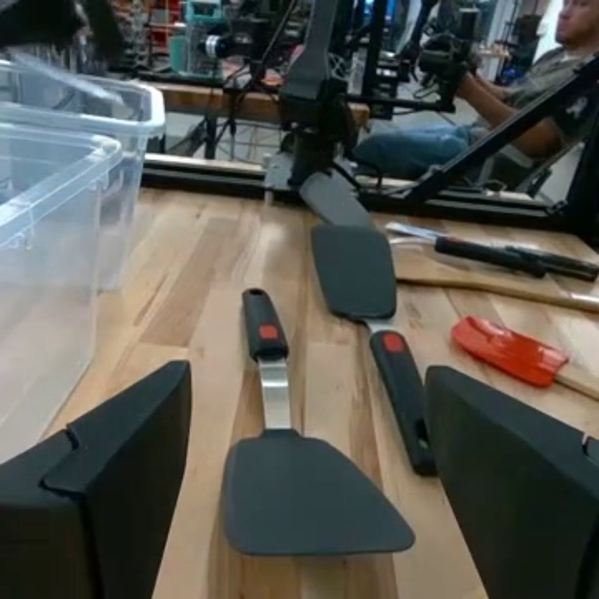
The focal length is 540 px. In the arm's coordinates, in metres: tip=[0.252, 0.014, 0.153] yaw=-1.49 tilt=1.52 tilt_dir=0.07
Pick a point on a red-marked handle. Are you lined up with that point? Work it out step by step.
Red-marked handle: at (265, 326)
Where the gripper would land, going straight down: below the picture
Error right in the picture ≈ -0.004 m
Error up in the picture ≈ 0.261 m
Picture right, in the arm's axes = (cos(yaw), sin(yaw)) = (cos(-1.49), sin(-1.49)) = (0.081, -0.997)
Picture up, in the arm's axes = (-sin(yaw), cos(yaw)) = (0.997, 0.081)
Move = error right × picture right + error up × picture up = -0.004 × (0.081, -0.997) + 0.261 × (0.997, 0.081) = (0.260, 0.025) m
Goal = tip + move = (0.252, 0.014) + (0.260, 0.025) = (0.512, 0.039) m
Length of the move = √(0.260² + 0.025²) = 0.261 m
Lined up (within 0.02 m)? 0.261 ≥ 0.02, so no
